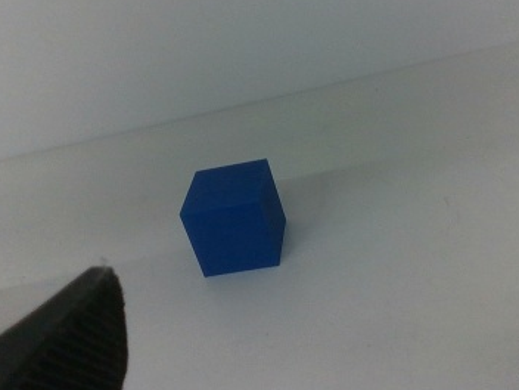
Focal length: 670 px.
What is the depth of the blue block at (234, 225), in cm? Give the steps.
Physical size ≈ 6.6 cm
Edge pixels: (224, 168), (242, 269)
Apparent size = √((242 − 224)² + (269 − 168)²) = 103 px
Distance from the camera = focal length × physical size ÷ apparent size = 670 × 6.6 ÷ 103 = 42.9 cm
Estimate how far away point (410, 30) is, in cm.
62.6
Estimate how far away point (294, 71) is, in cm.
64.8
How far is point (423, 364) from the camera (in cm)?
33.3
